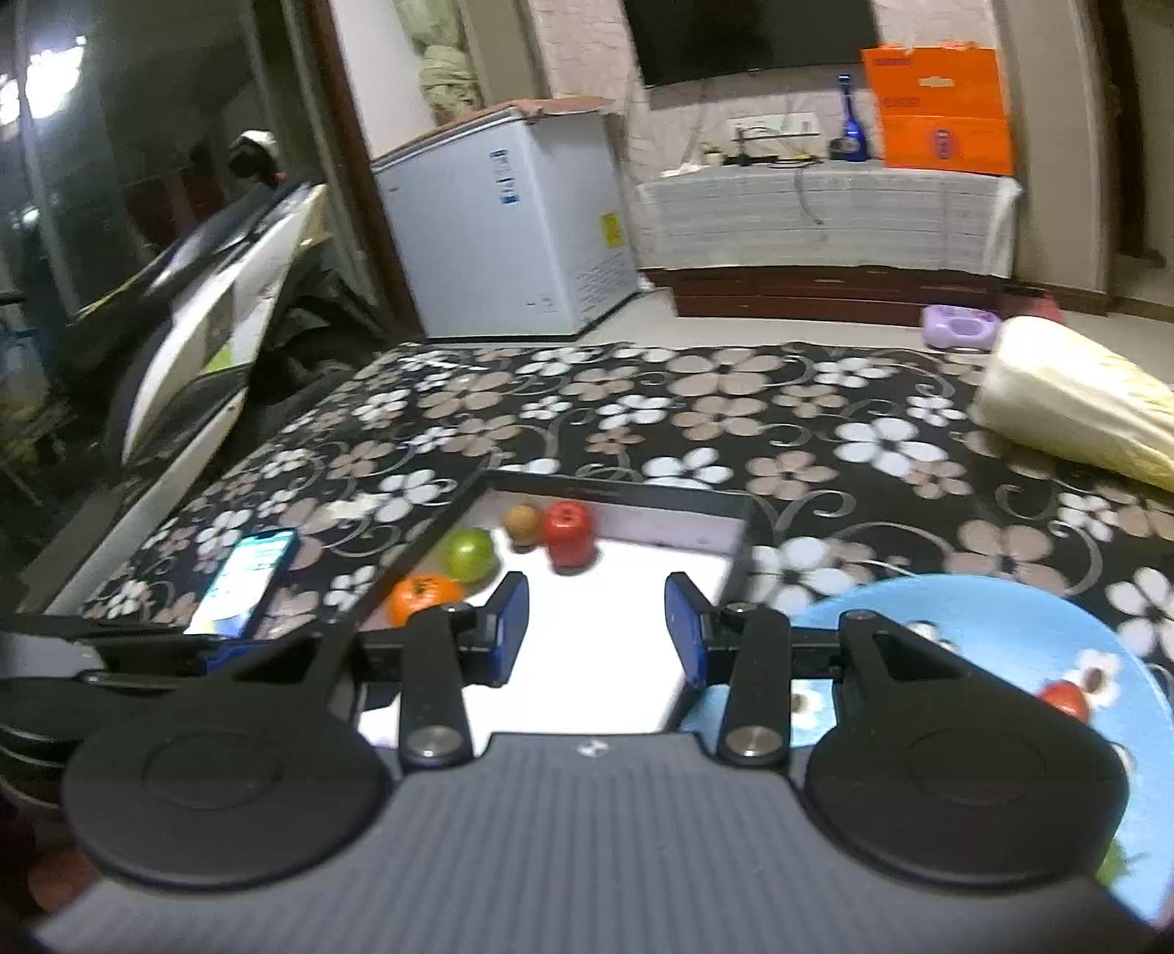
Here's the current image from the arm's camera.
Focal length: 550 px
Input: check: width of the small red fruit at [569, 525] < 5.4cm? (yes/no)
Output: Yes.
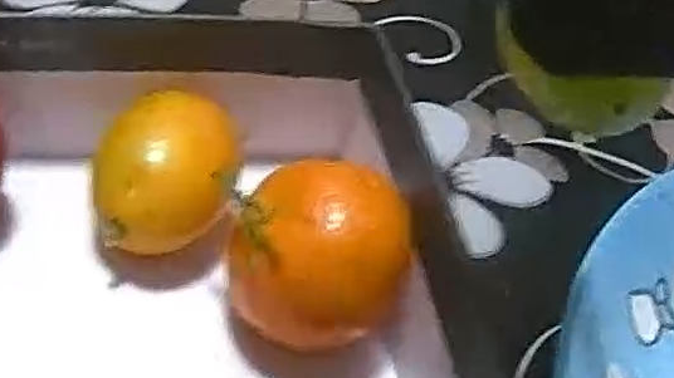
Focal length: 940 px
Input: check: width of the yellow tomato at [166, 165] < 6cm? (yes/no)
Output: Yes.
